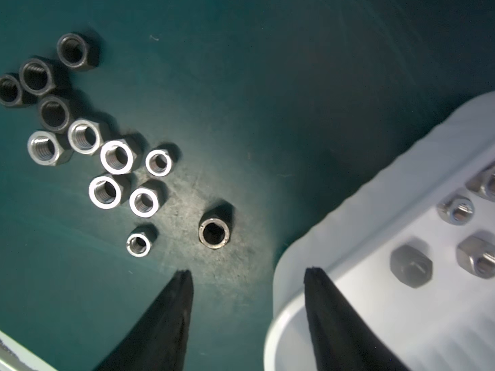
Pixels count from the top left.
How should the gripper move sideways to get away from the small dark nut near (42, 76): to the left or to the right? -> right
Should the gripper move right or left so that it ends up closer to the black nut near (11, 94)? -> left
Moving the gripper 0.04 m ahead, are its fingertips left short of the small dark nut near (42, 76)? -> yep
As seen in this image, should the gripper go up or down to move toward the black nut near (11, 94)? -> up
